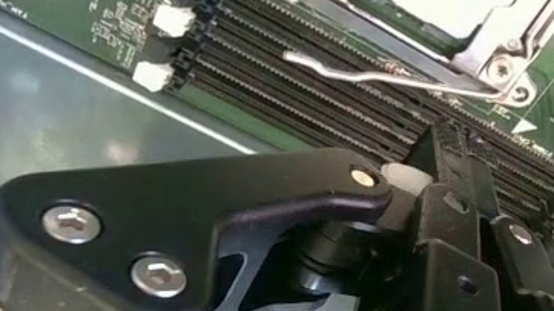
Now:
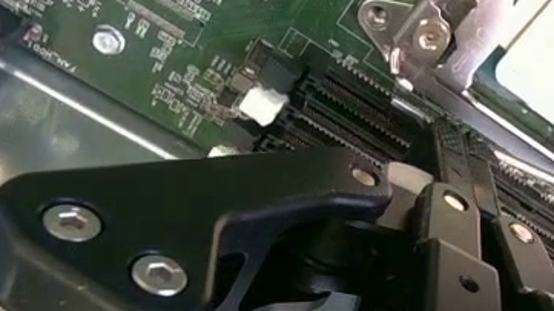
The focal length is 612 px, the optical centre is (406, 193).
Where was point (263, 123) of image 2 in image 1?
[174, 35]
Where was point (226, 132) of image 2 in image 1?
[147, 49]
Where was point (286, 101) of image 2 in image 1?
[193, 16]
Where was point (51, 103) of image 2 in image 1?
[9, 44]
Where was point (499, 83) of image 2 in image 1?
out of view
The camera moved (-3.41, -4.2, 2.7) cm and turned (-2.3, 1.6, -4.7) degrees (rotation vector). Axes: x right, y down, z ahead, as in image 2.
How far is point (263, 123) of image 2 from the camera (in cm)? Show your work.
In image 1: (174, 35)
Lens distortion: small
With the camera's turn undone = (174, 35) rotated by (2.3, -1.6, 4.7) degrees = (166, -13)
Parallax in y = -13 − 123 = -136 px
Pixels from centre = -13 − 193 = -206 px
Depth = (focal length × move down − pixels from centre × move ahead) / parallax = (612 × (-4.2) − (-206) × 2.7) / (-136) = (-2570.4 − (-556.2)) / (-136) = -2014.2 / (-136) = 14.8 cm
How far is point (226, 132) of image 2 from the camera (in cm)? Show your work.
In image 1: (147, 49)
Lens distortion: small
With the camera's turn undone = (147, 49) rotated by (2.3, -1.6, 4.7) degrees = (138, -1)
Parallax in y = -1 − 132 = -133 px
Pixels from centre = -1 − 193 = -194 px
Depth = (focal length × move down − pixels from centre × move ahead) / parallax = (612 × (-4.2) − (-194) × 2.7) / (-133) = (-2570.4 − (-523.8)) / (-133) = -2046.6 / (-133) = 15.4 cm
